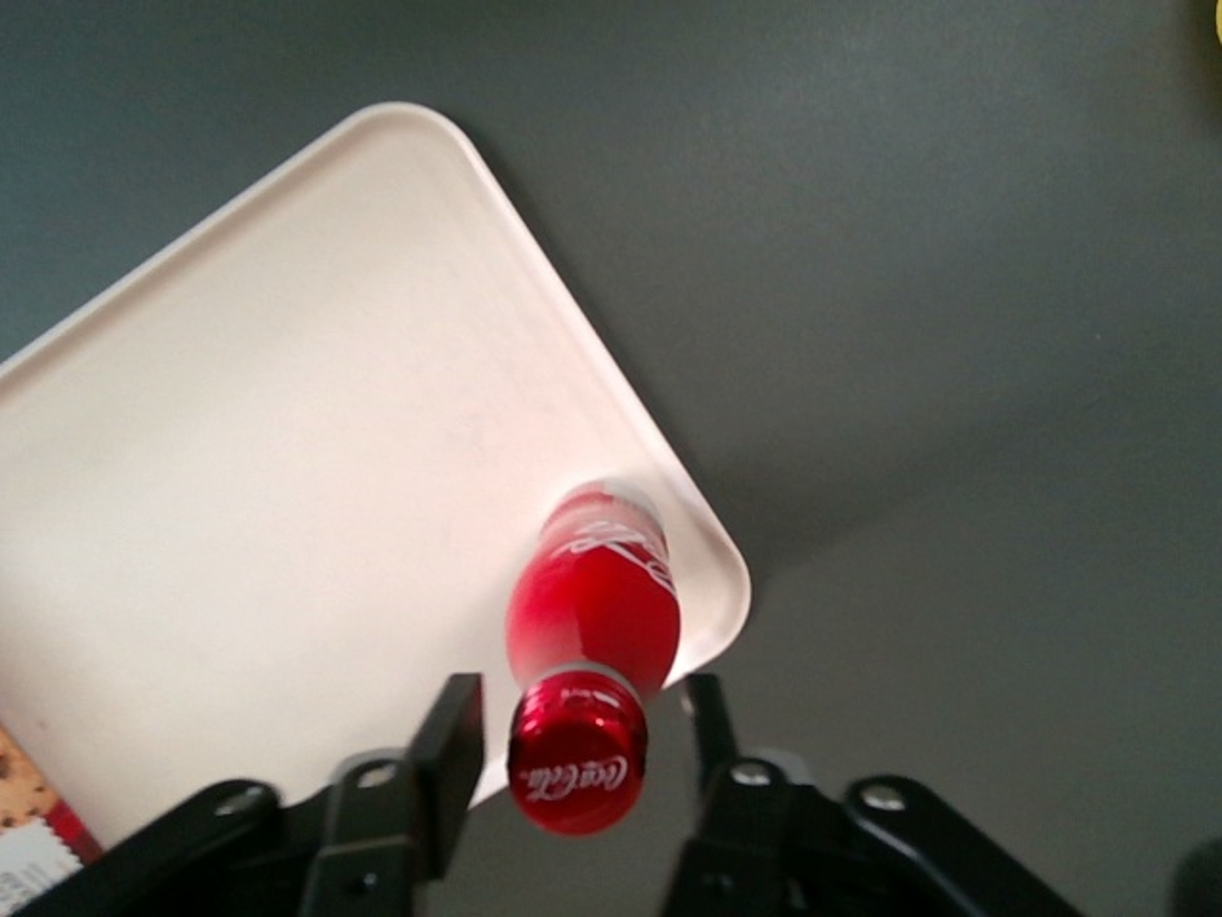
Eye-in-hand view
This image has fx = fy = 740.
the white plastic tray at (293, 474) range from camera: 31.2 centimetres
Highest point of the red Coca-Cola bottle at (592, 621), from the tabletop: 17.8 centimetres
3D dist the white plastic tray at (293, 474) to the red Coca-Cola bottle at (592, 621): 18.8 centimetres
